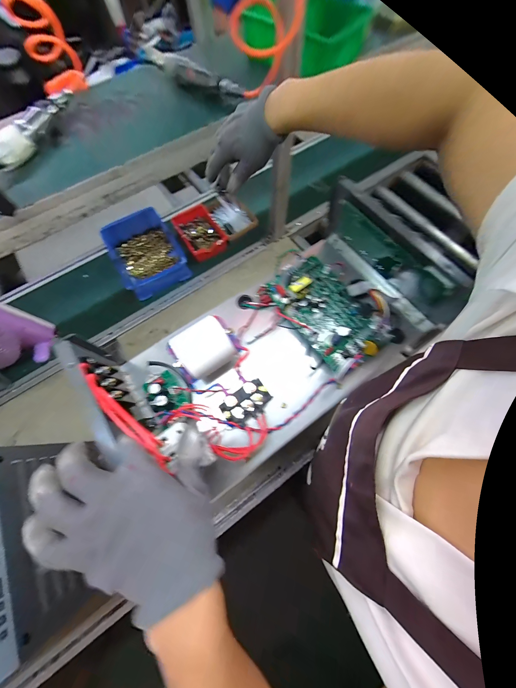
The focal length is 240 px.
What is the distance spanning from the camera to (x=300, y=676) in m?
0.943

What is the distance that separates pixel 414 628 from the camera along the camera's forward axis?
15.6 centimetres

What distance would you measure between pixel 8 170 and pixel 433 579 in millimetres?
826

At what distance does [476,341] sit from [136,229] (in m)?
0.994

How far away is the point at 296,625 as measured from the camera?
1006 mm

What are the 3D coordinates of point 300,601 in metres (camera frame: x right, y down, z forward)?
(0.190, 1.140, 1.047)

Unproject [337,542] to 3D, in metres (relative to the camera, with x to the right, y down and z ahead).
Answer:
(0.074, 0.183, 0.218)

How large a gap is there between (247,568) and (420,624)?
4.273ft

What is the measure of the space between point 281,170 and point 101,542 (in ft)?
2.690

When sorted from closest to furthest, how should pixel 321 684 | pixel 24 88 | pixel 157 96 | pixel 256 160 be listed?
1. pixel 256 160
2. pixel 157 96
3. pixel 24 88
4. pixel 321 684

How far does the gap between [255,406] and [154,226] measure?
840mm

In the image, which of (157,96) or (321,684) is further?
(321,684)

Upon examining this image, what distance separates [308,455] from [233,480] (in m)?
0.368

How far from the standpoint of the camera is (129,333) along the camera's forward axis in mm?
763

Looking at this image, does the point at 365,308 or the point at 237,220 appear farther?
the point at 237,220

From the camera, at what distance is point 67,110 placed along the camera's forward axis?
49.1 cm

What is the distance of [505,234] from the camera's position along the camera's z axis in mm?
202

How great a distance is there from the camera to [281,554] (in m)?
1.148

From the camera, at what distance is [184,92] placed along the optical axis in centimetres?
52.8

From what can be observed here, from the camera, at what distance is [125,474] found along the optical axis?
193mm

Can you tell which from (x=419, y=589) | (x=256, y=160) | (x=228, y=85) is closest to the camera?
(x=419, y=589)

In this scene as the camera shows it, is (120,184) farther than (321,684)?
No

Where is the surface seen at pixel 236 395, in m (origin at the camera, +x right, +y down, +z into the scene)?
(-0.032, 0.077, 0.352)
